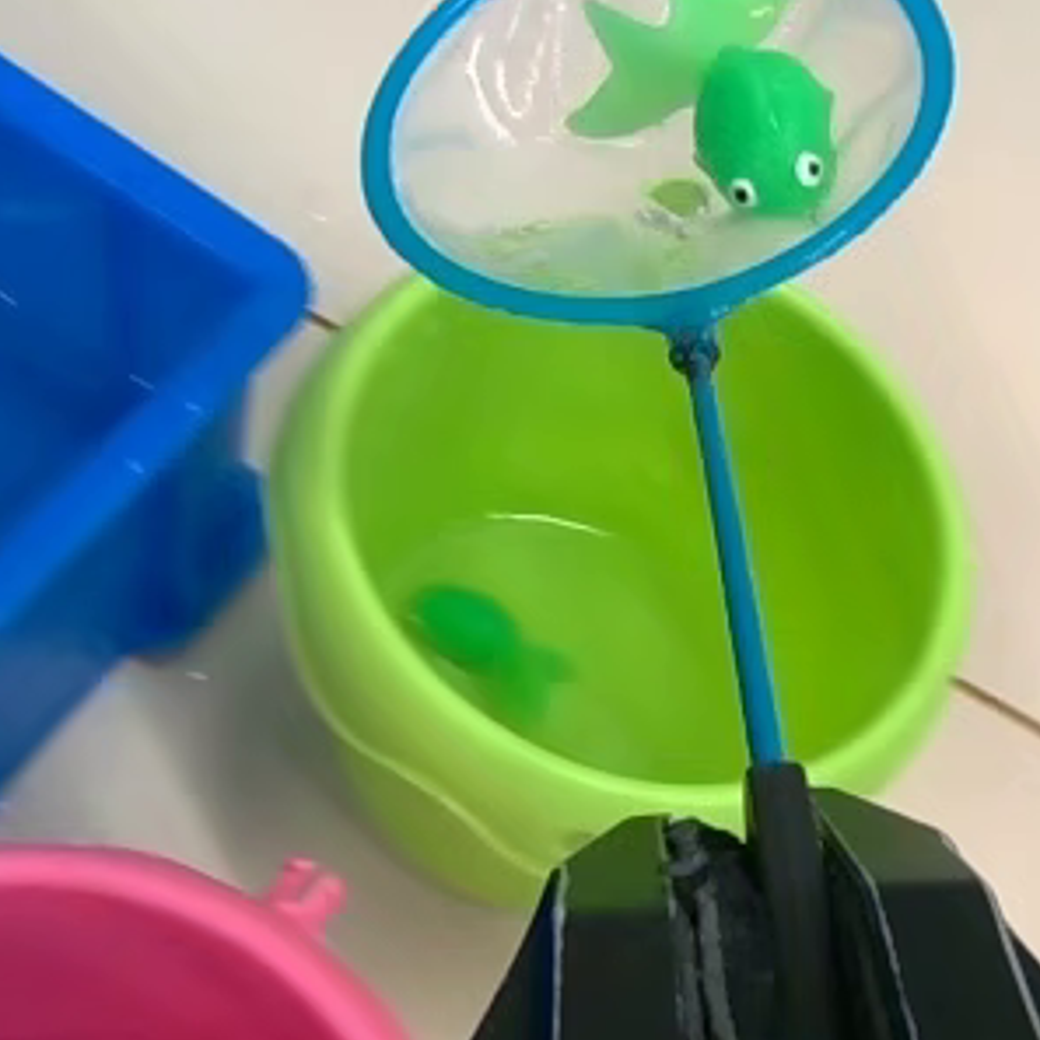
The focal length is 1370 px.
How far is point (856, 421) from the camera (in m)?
0.234
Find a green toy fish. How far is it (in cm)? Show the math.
Pixel: (758, 106)
Edges: (601, 86), (811, 72)
Size in the image = sqrt((811 - 601)^2 + (86 - 72)^2) = 210 px
Real size ≈ 2.8 cm
Distance from the camera = focal length * real size / size in the image = 1370 * 2.8 / 210 = 18.3 cm
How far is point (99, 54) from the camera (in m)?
0.300
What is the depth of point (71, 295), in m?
0.248
